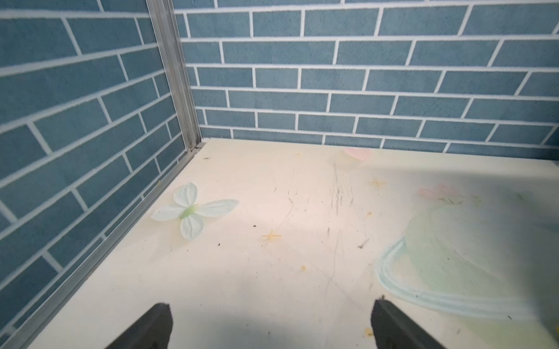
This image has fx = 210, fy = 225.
Give me the depth of the pale printed butterfly near x=192, y=210. No need to be exact. Write numbers in words.
two hundred ninety-five millimetres
Give me the depth of the spot at pixel x=467, y=322. No need to be exact. Write numbers in words.
one hundred eighty-seven millimetres
Give me the depth of the spot at pixel x=423, y=221. No need to be exact. Write numbers in words.
two hundred eighty-two millimetres
Give me the depth of the spot at pixel x=381, y=99. No need to be exact. Write numbers in words.
four hundred twenty-two millimetres
Give me the depth of the spot at pixel x=222, y=150. No need to be exact. Write numbers in words.
four hundred twenty-eight millimetres
Give me the depth of the spot at pixel x=420, y=263. No need to be exact. Write numbers in words.
two hundred thirty-two millimetres
Give me the depth of the spot at pixel x=403, y=281. No need to be exact. Write numbers in words.
two hundred sixteen millimetres
What is the depth value of the spot at pixel x=22, y=143? No need to be exact. Write numbers in words.
two hundred nine millimetres
